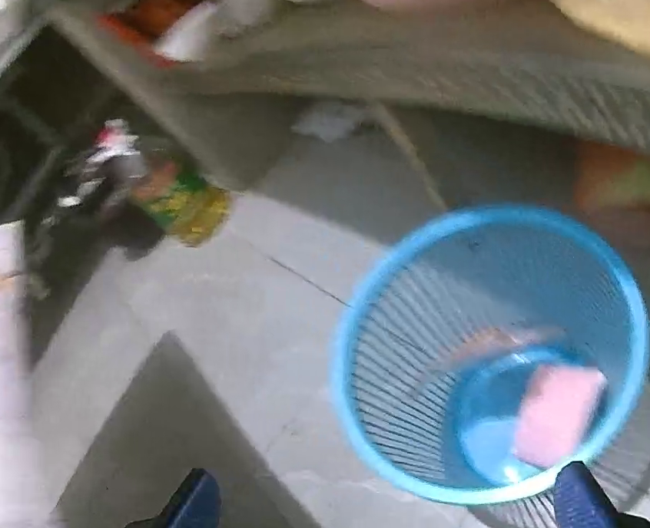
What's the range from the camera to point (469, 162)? 758 millimetres
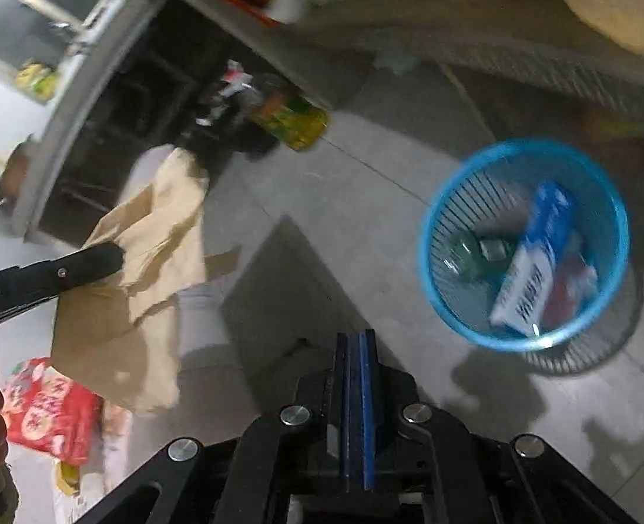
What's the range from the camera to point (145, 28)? 892 millimetres
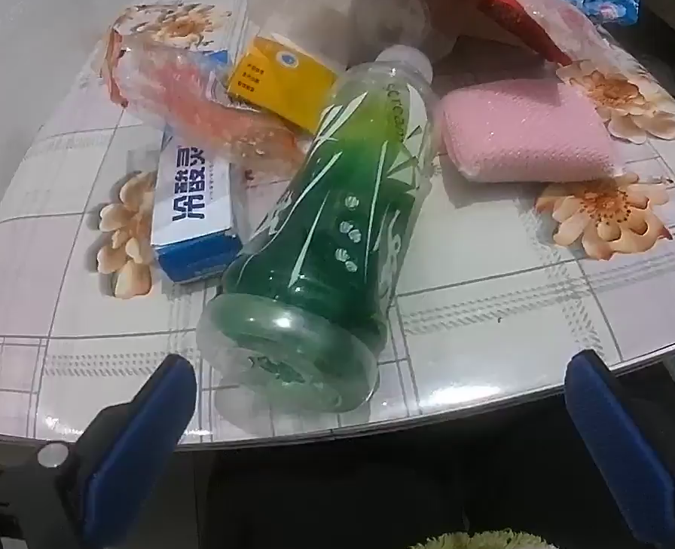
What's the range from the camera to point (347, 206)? 180 millimetres
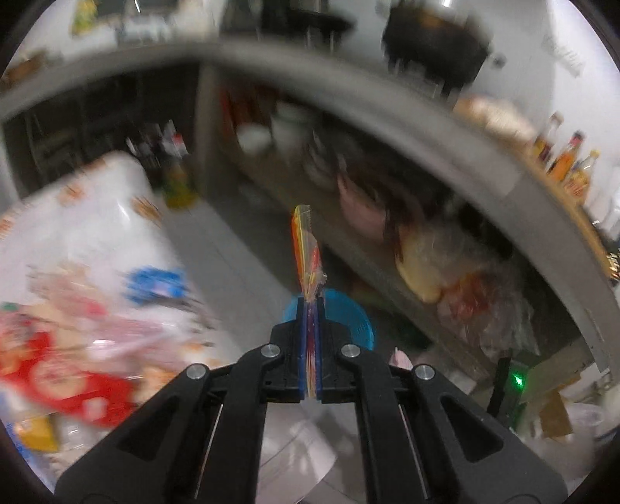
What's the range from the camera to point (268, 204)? 1140 millimetres
